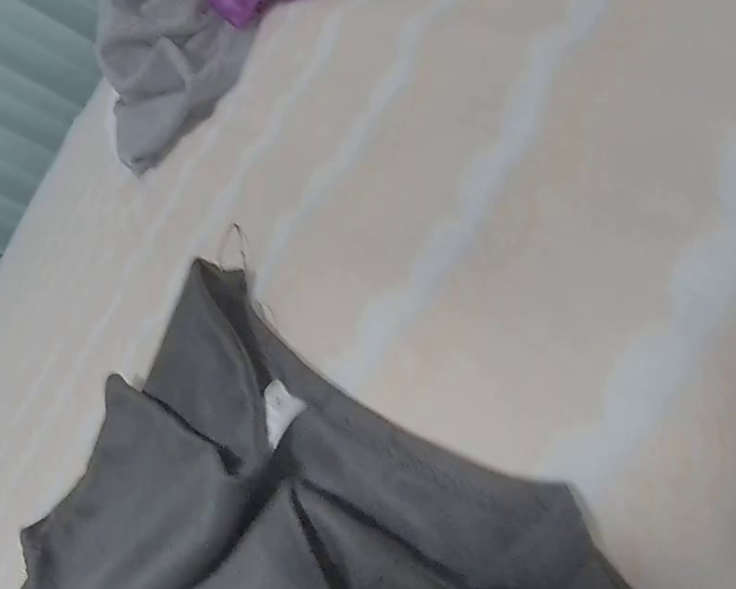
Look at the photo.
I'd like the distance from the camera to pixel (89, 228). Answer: 46.2cm.
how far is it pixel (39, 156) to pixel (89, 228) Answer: 119.3cm.
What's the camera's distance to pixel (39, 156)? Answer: 131.0cm.
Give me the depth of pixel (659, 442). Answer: 10.0cm.
